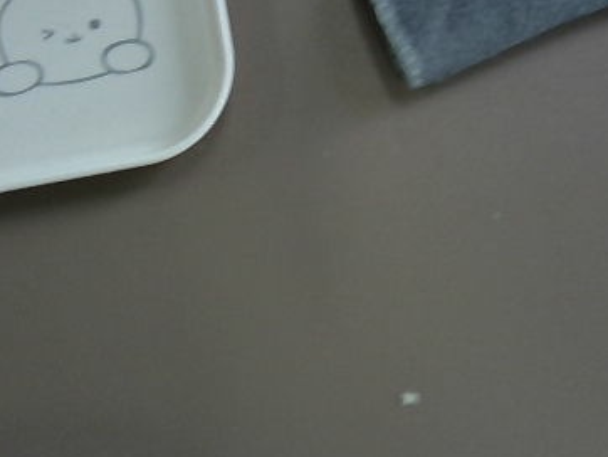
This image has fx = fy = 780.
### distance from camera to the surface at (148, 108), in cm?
28.5 centimetres.

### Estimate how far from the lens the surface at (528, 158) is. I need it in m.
0.285 metres.

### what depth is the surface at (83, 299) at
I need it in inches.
11.3 inches.

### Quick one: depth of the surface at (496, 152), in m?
0.285 metres.

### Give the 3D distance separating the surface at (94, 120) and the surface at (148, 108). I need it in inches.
0.8 inches.

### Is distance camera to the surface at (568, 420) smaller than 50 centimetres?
Yes.

